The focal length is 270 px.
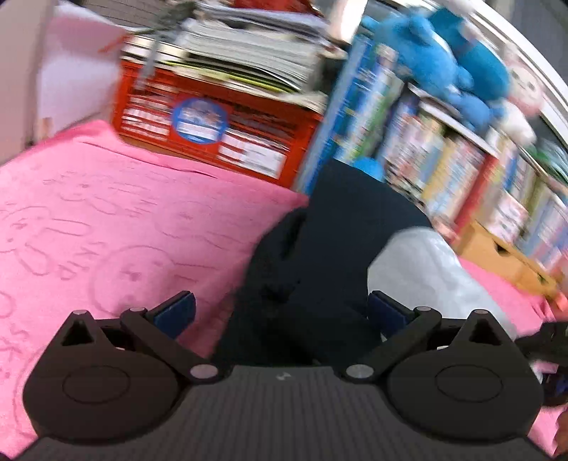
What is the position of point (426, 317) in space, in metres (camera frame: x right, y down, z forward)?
(0.052, 0.032, 0.083)

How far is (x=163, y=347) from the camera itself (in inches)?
2.65

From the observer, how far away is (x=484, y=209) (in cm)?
44.1

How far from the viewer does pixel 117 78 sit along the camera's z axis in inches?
13.67

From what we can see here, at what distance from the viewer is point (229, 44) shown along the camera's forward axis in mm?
288

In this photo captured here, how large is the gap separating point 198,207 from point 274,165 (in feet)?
0.56

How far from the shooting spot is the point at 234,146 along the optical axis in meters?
0.40

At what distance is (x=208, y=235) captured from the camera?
0.24 meters

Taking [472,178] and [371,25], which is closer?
[371,25]

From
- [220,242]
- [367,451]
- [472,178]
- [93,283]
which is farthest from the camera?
[472,178]

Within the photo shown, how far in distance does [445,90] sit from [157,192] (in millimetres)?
496

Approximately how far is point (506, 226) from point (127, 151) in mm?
723

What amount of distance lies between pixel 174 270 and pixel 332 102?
0.33 metres

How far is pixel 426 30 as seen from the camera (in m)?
0.29

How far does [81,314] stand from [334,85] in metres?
0.42

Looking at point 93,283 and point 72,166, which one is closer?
point 93,283

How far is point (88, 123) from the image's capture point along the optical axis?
0.33 metres

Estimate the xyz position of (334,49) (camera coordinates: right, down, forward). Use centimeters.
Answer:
(7.6, -27.0, 32.4)

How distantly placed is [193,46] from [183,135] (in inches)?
6.00

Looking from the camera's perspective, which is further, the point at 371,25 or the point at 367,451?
the point at 371,25

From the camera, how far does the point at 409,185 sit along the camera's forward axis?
456 millimetres

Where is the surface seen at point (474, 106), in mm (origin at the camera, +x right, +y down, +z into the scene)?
(368, -241, 372)

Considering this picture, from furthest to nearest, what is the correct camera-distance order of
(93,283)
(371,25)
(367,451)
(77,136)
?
(371,25) > (77,136) > (93,283) > (367,451)
